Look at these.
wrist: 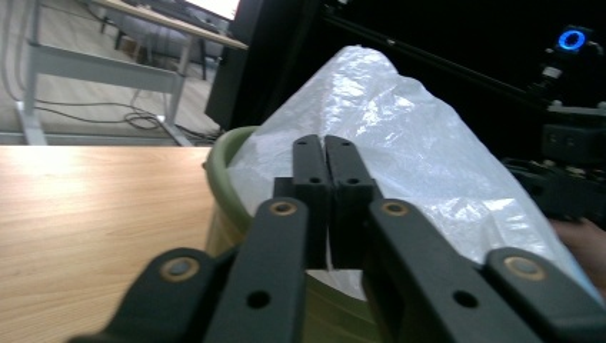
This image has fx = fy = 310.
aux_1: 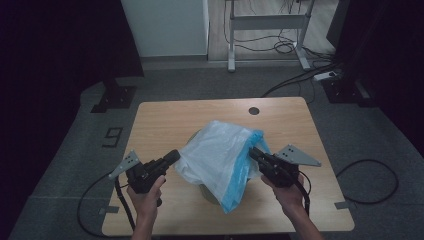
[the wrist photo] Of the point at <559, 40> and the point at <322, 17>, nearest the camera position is the point at <559, 40>.
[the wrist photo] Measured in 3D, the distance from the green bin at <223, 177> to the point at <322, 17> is 1573 mm.
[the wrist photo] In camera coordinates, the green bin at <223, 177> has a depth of 168 mm.
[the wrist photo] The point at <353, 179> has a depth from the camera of 90 mm.
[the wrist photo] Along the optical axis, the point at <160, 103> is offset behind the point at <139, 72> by 623 mm.
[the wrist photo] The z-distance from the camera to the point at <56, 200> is 369 mm.
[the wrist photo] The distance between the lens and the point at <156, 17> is 1354 mm.
